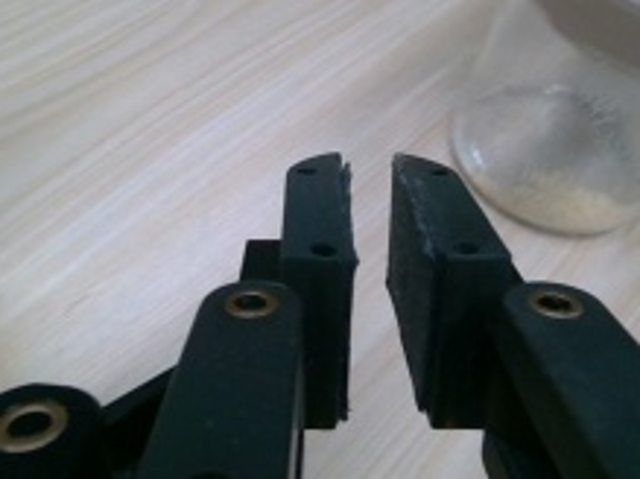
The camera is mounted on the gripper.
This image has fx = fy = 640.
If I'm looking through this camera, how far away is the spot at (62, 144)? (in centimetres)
22.6 centimetres

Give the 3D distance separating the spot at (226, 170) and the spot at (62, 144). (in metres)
0.059 metres

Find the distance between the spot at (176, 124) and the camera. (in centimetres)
23.8 centimetres

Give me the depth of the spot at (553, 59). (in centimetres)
17.5 centimetres

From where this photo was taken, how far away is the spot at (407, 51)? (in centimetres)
27.6 centimetres

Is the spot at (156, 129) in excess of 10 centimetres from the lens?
Yes

